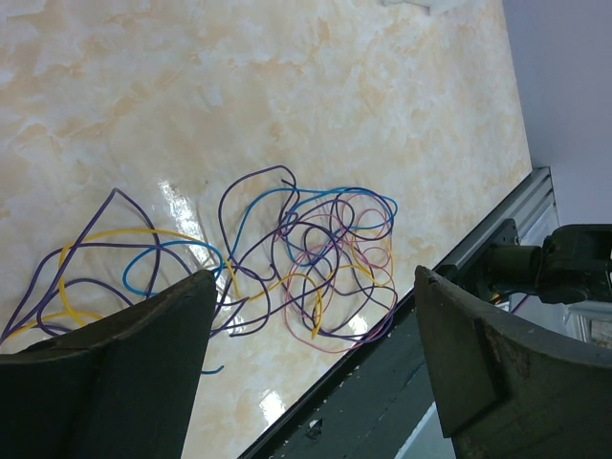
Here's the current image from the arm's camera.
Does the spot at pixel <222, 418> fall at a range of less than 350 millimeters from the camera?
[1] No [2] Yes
[2]
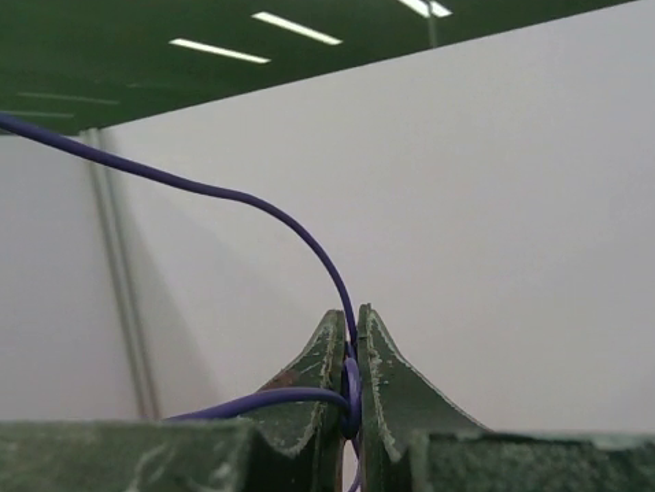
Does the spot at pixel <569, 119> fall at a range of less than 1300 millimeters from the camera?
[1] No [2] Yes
[2]
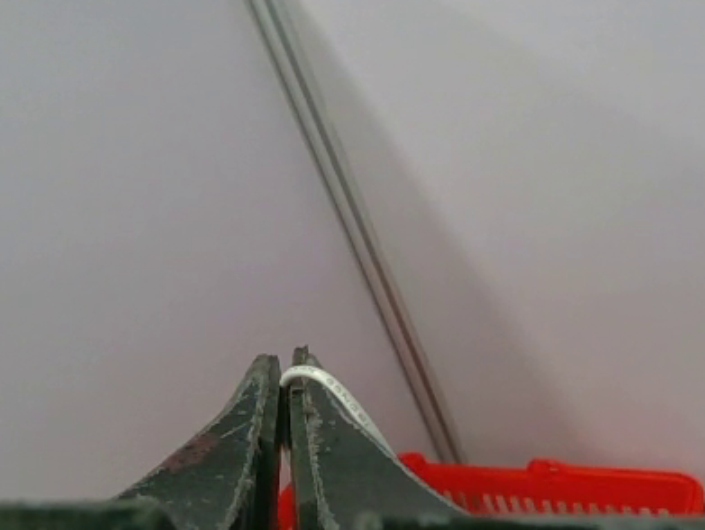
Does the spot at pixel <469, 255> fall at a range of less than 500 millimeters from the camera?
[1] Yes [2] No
[2]
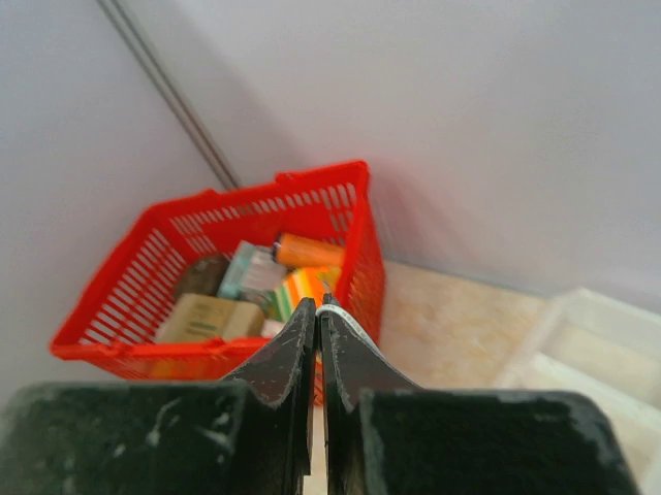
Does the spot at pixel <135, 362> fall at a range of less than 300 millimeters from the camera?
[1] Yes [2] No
[2]
